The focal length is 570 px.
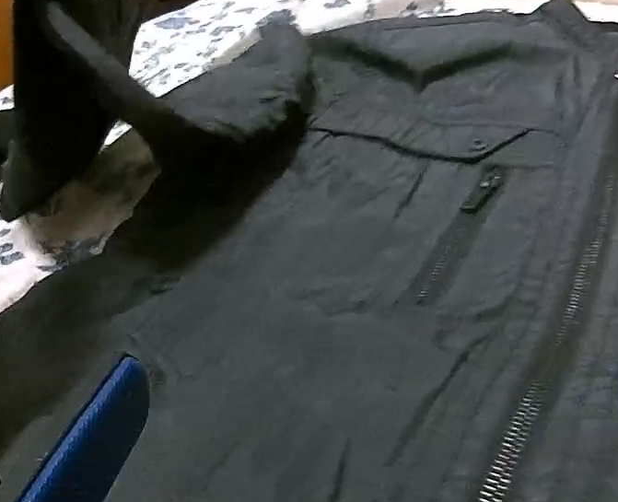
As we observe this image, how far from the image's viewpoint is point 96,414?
97 mm

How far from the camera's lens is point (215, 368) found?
235 millimetres

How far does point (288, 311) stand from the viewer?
251 millimetres

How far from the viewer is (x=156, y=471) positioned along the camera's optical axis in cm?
19.5

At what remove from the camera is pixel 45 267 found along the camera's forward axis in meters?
0.34

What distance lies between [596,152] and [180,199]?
24.1cm

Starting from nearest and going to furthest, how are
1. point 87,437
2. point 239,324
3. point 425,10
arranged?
point 87,437, point 239,324, point 425,10

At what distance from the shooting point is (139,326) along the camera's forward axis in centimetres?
26.4

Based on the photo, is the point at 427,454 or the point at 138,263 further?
the point at 138,263

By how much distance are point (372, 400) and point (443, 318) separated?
46 mm

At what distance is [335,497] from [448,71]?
12.00 inches

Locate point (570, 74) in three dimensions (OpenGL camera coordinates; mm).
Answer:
(184, 124, -368)

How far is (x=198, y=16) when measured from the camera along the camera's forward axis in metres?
0.71

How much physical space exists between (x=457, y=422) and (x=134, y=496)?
0.12 meters

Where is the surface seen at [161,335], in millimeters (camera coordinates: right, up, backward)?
(-67, -39, -256)

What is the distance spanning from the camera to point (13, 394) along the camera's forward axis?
24.0cm

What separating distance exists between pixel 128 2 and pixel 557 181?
0.24m

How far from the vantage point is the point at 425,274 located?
248mm

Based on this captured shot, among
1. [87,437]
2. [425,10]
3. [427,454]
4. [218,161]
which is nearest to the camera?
[87,437]

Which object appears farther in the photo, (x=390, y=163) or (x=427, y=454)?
(x=390, y=163)

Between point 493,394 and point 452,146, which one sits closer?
point 493,394

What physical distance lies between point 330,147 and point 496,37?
0.18 metres

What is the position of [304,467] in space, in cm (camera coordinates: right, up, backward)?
(-0.3, -7.3, -18.7)
